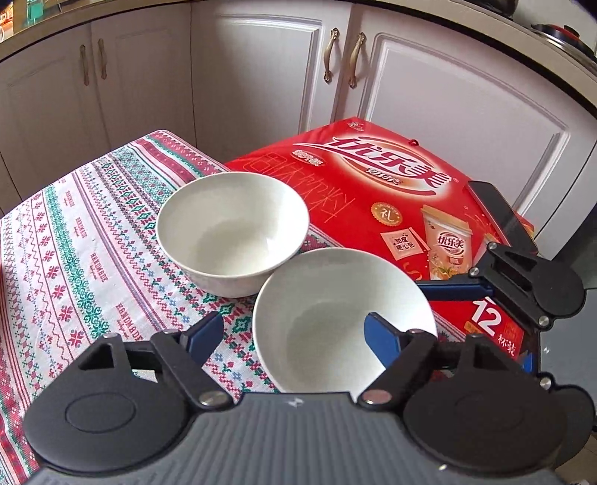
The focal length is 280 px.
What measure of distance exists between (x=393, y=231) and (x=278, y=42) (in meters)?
0.624

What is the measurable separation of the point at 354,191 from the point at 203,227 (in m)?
0.194

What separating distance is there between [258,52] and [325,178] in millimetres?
579

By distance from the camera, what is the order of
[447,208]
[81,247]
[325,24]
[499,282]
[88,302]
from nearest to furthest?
[499,282]
[88,302]
[81,247]
[447,208]
[325,24]

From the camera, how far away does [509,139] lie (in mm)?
405

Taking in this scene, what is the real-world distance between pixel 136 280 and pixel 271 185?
5.52 inches

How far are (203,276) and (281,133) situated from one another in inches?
28.43

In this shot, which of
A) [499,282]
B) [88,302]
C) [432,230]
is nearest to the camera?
[499,282]

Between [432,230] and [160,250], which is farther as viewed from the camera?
[432,230]

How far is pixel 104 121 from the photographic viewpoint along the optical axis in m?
0.696

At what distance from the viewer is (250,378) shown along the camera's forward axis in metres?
0.171

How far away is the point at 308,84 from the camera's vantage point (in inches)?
24.39

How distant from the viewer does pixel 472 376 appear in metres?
0.059

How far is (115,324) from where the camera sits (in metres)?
0.179

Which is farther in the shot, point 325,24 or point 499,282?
point 325,24

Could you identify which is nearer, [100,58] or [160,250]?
[160,250]

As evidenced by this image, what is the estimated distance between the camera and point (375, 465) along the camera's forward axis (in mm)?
38

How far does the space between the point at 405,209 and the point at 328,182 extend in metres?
0.103

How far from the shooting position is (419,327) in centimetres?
15.7

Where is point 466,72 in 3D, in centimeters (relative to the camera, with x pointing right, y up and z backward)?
(33.7, 35.1, -38.4)

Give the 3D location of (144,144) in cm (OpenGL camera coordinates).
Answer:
(-22.4, 15.8, -34.7)

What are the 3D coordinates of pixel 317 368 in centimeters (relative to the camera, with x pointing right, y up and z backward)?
(1.4, -7.3, -16.0)

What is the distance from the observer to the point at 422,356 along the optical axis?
7.9 cm
